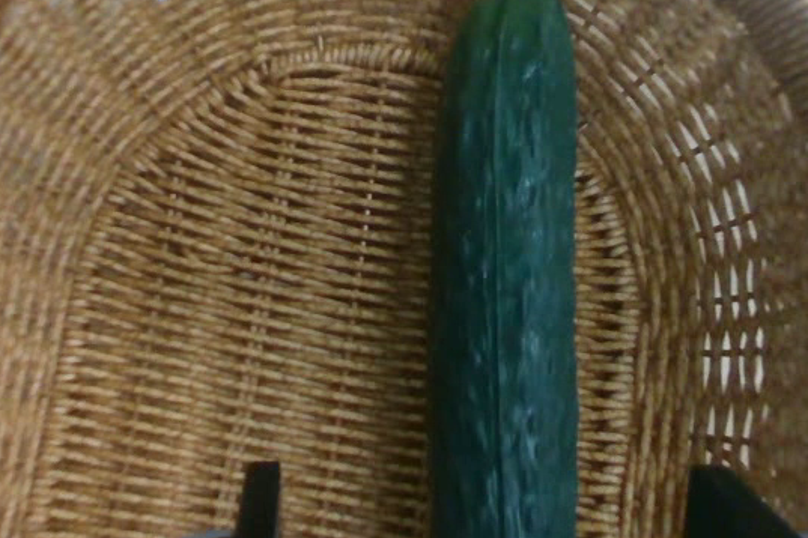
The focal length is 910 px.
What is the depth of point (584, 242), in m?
0.27
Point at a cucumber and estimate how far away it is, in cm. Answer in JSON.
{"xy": [501, 370], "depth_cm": 22.5}
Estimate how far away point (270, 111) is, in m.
0.28
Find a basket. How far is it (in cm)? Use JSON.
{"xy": [137, 184], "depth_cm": 28.3}
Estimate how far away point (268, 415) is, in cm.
27.2
